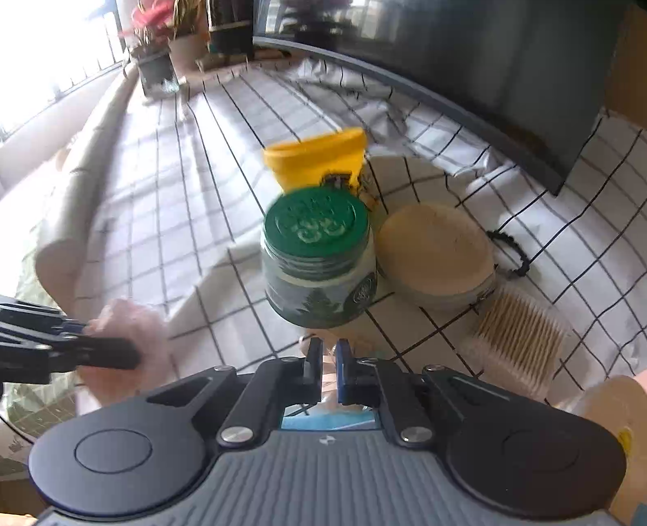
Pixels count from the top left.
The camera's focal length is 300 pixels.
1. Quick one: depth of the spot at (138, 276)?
It's 267 millimeters away.
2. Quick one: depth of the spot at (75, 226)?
It's 279 millimeters away.
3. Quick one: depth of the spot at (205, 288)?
It's 243 millimeters away.
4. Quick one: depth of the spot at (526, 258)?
It's 248 millimeters away.
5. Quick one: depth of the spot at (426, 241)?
It's 229 millimeters away.
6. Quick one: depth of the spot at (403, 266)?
It's 222 millimeters away.
